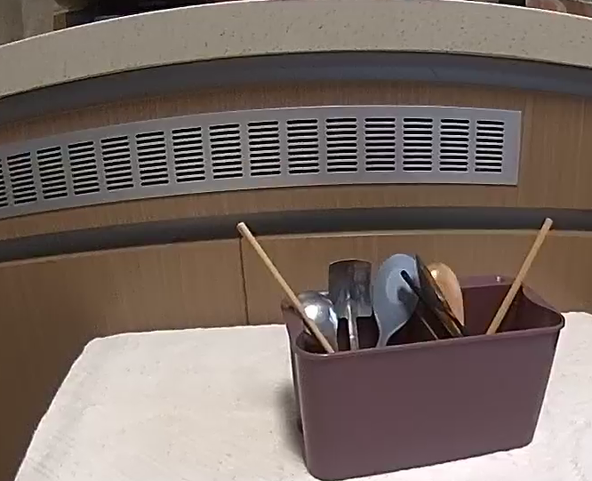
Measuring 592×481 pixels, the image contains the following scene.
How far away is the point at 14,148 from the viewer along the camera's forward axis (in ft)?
1.74

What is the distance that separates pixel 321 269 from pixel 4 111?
38.6 centimetres

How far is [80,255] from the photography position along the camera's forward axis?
570mm

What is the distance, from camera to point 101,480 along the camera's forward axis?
356 mm

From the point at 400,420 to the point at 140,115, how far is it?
15.00 inches

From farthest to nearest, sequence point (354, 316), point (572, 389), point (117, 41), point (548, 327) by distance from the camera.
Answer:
1. point (117, 41)
2. point (572, 389)
3. point (354, 316)
4. point (548, 327)

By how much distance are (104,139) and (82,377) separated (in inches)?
9.37

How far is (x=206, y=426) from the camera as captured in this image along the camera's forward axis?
1.363ft

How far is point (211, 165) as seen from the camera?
54.1 centimetres

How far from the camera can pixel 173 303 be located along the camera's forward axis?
58.7 cm

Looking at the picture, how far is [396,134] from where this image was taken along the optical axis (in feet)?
1.74

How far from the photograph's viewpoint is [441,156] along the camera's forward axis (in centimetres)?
53.6

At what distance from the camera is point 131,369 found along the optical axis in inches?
19.79

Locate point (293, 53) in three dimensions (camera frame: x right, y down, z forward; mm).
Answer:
(-4, -176, 491)

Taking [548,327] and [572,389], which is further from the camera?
[572,389]

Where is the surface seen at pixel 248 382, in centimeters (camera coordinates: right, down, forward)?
(-4.3, 12.6, 47.6)

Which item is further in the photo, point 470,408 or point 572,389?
point 572,389

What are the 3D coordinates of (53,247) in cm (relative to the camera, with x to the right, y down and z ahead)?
(-27.2, -0.2, 57.5)

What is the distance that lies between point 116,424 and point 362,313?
22.5cm

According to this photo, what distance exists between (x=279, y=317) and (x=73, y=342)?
24.8 cm

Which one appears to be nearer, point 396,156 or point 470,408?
point 470,408

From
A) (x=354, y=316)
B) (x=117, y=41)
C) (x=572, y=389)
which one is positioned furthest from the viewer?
(x=117, y=41)

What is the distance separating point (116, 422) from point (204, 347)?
13.8cm
